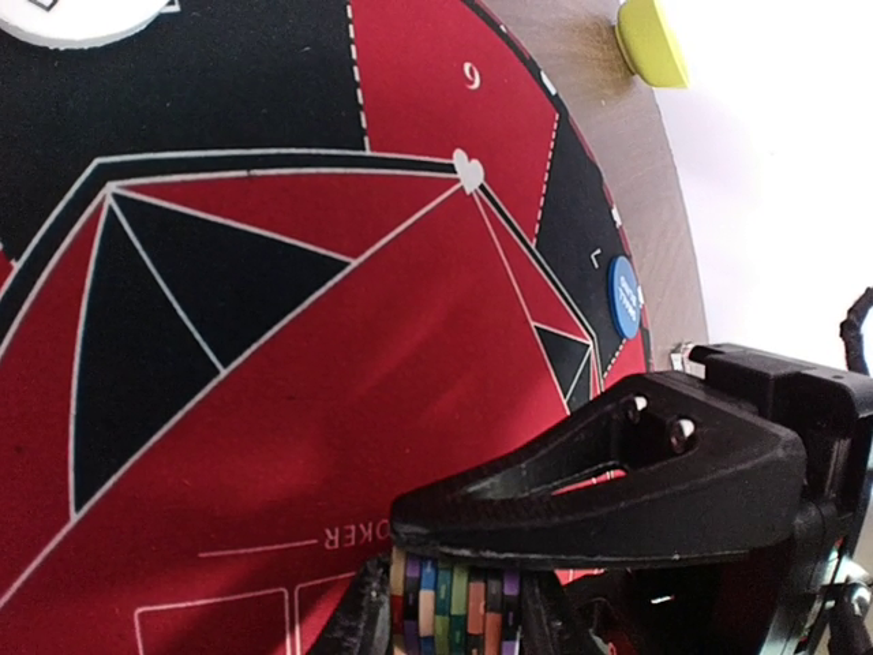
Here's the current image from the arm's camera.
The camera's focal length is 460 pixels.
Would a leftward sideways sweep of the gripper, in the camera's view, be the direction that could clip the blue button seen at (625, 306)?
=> no
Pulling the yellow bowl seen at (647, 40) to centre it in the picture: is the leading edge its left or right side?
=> left
